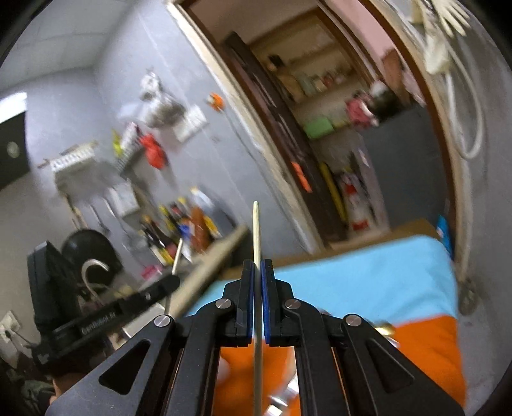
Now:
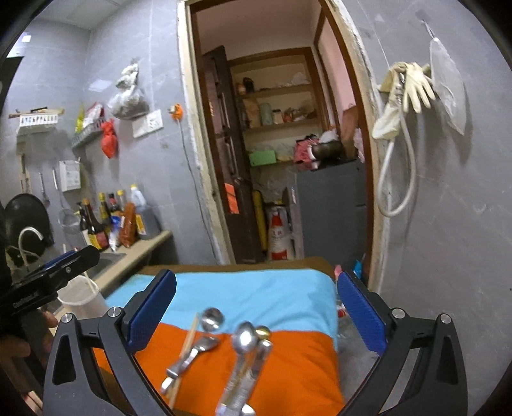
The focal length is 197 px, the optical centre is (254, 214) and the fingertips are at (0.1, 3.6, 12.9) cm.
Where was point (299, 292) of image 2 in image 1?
[414, 268]
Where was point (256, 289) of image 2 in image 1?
[364, 275]
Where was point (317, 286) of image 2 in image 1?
[432, 256]
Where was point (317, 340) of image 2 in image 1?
[444, 325]
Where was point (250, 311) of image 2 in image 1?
[366, 306]
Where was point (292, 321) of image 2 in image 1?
[414, 308]
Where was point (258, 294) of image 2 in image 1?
[370, 281]
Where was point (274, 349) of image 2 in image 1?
[402, 349]
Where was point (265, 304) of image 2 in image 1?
[381, 292]
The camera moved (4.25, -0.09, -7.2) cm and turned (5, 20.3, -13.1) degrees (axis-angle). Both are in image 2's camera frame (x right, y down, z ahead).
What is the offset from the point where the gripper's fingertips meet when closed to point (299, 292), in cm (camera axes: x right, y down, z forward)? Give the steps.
Same point in image 1: (414, 268)
Lens distortion: too large to triangulate
Depth by eye ≈ 33.1 cm
Right of the camera ≈ 8.2 cm
Down from the camera ≈ 14.3 cm
From the fingertips = (right, down, depth) - fingertips = (8.2, 14.3, 33.1) - (0.1, 3.6, 12.9) = (8.1, 10.7, 20.2) cm
Is that point where the fingertips would close? no
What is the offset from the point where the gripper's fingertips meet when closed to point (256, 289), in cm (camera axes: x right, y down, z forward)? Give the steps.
Same point in image 1: (364, 275)
Lens distortion: too large to triangulate
Depth by eye ≈ 35.8 cm
Right of the camera ≈ 0.4 cm
Down from the camera ≈ 14.5 cm
From the fingertips = (right, down, depth) - fingertips = (0.4, 14.5, 35.8) - (0.1, 3.6, 12.9) = (0.3, 10.9, 22.9) cm
Is that point where the fingertips would close? no
